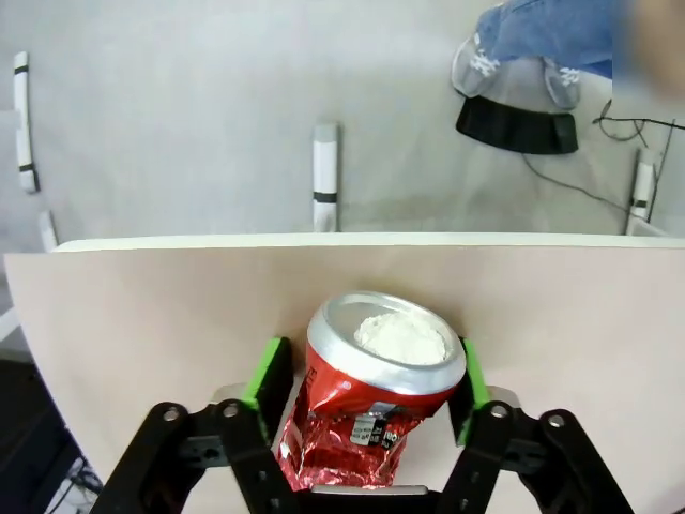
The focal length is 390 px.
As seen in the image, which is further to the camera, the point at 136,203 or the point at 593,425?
the point at 136,203

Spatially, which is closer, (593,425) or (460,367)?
(460,367)

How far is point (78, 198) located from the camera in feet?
3.41

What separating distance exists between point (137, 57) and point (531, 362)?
3.791 ft

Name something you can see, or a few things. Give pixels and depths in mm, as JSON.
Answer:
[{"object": "red can", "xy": [379, 384], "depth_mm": 104}]

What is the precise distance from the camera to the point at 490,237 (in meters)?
0.14

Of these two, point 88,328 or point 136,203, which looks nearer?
point 88,328

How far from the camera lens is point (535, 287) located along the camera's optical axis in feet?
0.45

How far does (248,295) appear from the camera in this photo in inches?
5.65

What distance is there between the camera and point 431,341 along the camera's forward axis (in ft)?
0.39

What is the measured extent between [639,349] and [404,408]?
13.4cm

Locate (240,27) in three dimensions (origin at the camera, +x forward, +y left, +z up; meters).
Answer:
(0.848, 0.262, 0.605)

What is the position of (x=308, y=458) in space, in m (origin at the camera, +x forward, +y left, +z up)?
(0.117, 0.011, -0.065)

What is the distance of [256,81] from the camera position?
90.4 cm

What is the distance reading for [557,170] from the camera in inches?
37.73

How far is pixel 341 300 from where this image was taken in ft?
0.42

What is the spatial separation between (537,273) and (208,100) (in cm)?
99.6

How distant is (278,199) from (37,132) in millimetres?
885
